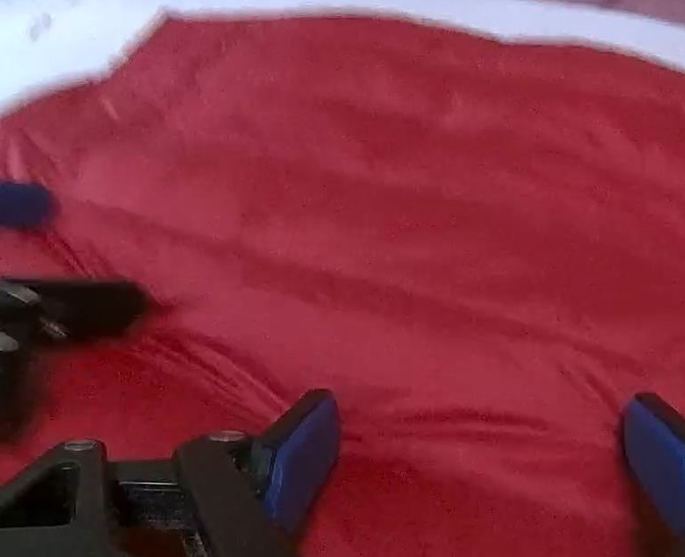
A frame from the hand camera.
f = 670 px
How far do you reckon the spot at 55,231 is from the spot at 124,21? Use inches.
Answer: 12.5 inches
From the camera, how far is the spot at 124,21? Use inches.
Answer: 19.2 inches
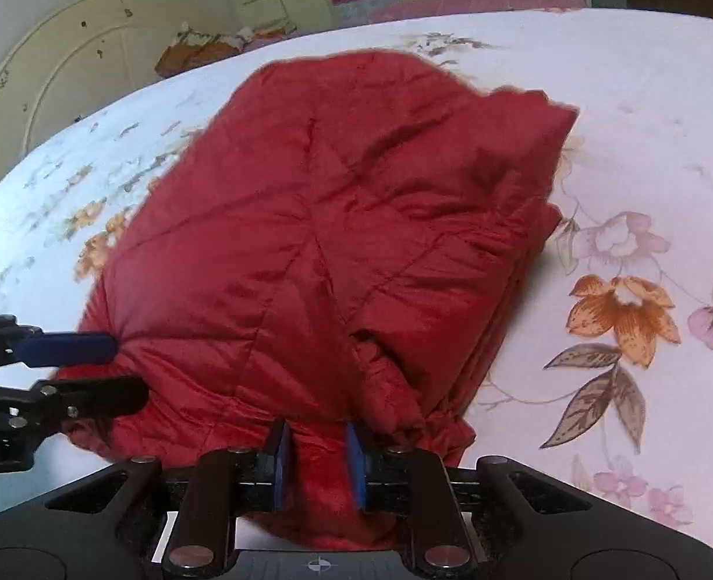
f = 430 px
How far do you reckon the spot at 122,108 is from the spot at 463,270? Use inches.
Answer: 34.6 inches
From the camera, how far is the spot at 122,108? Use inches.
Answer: 29.7 inches
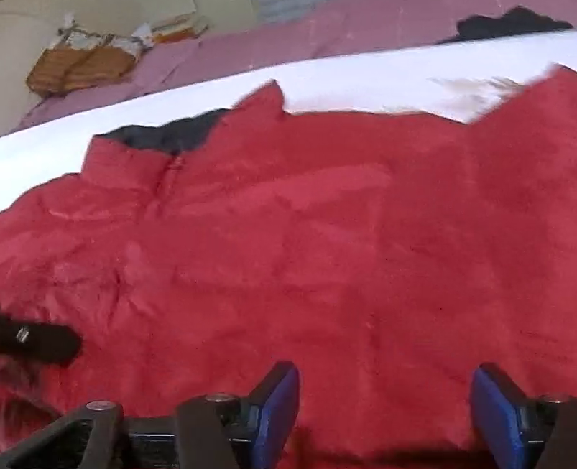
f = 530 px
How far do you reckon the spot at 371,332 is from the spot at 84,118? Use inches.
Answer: 21.0 inches
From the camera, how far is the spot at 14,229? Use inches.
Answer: 16.0 inches
